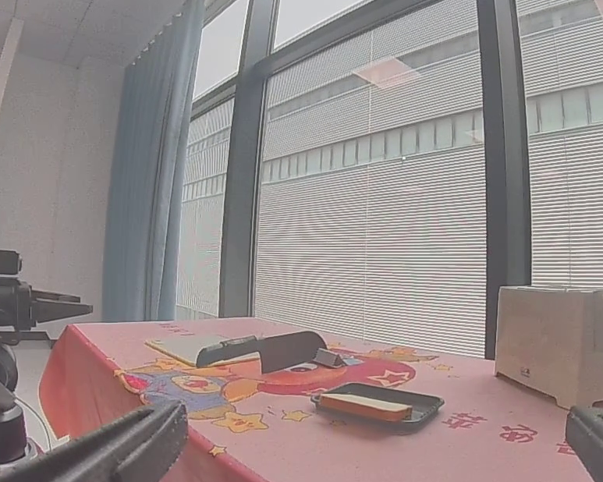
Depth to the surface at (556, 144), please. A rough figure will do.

89 cm.

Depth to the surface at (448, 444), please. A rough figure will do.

38 cm.

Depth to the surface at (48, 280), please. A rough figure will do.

373 cm.

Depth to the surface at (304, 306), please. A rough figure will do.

173 cm.

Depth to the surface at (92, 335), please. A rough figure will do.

89 cm.

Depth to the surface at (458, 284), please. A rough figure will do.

115 cm.

